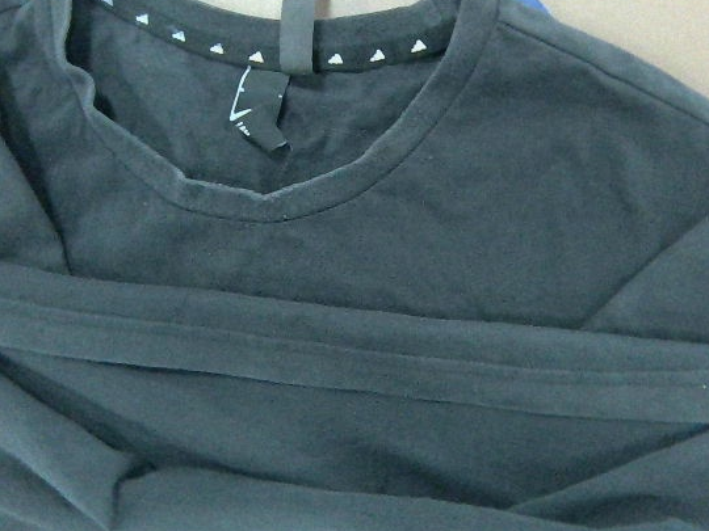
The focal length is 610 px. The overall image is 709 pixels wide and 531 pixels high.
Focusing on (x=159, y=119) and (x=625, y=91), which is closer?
(x=625, y=91)

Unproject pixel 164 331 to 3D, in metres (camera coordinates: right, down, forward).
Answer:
(-0.092, 0.032, 0.295)

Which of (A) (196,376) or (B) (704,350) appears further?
(A) (196,376)

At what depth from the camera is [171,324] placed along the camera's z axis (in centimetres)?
29.5

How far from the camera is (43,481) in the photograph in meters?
0.310

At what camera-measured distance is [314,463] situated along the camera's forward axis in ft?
0.947

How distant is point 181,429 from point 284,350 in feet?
0.216

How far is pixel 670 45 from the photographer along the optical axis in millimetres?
259

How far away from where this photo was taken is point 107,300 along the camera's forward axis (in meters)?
0.298

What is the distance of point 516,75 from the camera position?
0.267 m

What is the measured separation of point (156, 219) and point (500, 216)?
0.532 ft

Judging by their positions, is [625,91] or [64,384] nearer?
[625,91]

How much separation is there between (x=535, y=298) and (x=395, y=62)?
0.125 meters

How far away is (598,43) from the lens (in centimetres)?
26.1

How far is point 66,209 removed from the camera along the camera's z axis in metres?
0.299

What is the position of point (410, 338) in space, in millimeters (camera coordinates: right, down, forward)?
(26, 34, 278)

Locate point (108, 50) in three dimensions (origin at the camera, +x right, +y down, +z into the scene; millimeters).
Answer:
(-118, -104, 290)

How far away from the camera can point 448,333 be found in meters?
0.275

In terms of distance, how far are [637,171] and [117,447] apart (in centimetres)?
27.6

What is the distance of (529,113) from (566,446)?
14.9 cm

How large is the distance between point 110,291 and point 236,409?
3.32 inches
